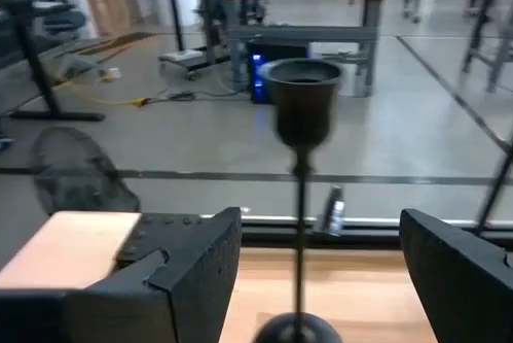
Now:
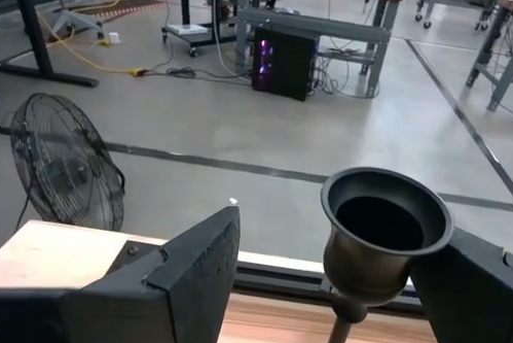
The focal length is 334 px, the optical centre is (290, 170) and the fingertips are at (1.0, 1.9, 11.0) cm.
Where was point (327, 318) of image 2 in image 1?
[331, 258]
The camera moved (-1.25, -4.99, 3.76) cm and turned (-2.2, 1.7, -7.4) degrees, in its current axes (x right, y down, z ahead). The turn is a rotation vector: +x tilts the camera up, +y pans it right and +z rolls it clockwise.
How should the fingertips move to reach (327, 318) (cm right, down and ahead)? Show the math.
Match in image 1: (331, 258)
Lens distortion: small
Without the rotation = (331, 258) rotated by (2.2, -1.7, 7.4) degrees = (310, 248)
Disparity in y = 248 − 318 = -70 px
Pixels from centre = 248 − 170 = 78 px
Depth = (focal length × move down − pixels from centre × move ahead) / disparity = (334 × (-4.99) − 78 × 3.76) / (-70) = (-1666.66 − 293.28) / (-70) = -1959.94 / (-70) = 28.0 cm
Right of the camera = (x − centre x) × depth / focal length = (327 − 290) × 28.0 / 334 = 3.1 cm
Down from the camera = (y − centre y) × depth / focal length = (318 − 170) × 28.0 / 334 = 12.4 cm
From the fingertips = (right, down, depth) − fingertips = (3.1, 12.4, 28.0) − (1.0, 1.9, 11.0) = (2.1, 10.5, 17.0) cm
Would closing now pinch that exact spot? no
